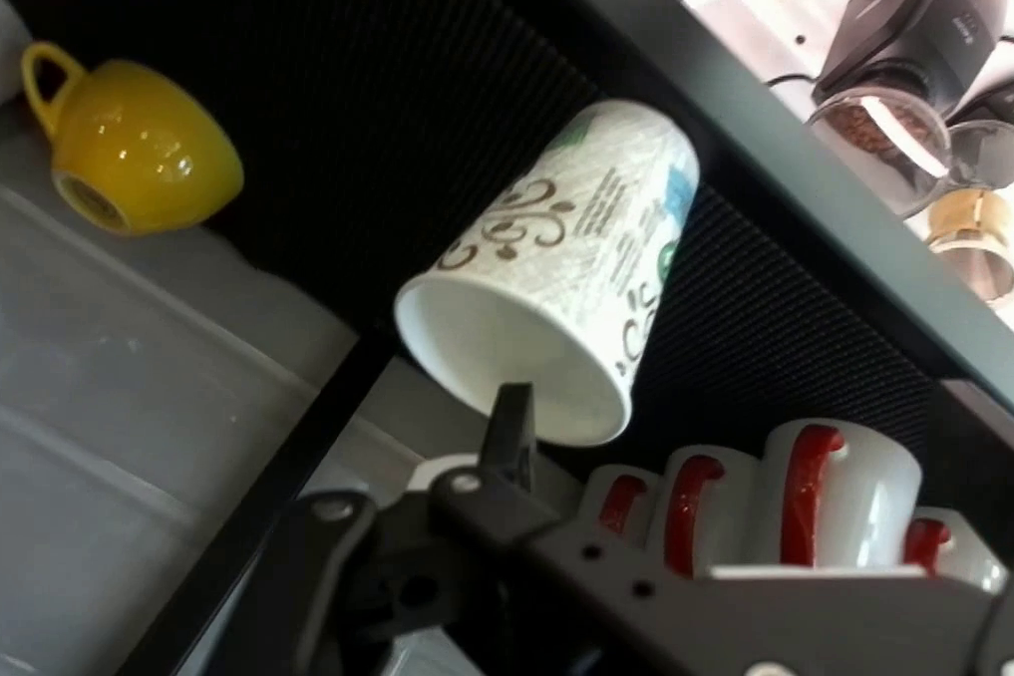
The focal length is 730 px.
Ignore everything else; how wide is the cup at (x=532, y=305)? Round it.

Roughly 0.07 metres

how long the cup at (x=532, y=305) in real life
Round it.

Roughly 0.13 metres

